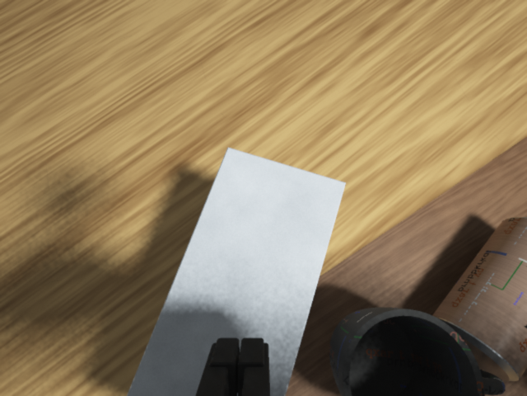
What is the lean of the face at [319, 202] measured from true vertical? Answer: Approx. 90°
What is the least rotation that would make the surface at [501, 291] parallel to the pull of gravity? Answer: Approx. 56°
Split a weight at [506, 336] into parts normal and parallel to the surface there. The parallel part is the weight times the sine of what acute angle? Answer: Approx. 6°
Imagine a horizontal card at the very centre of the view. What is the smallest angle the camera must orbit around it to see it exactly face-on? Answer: Approx. 17°
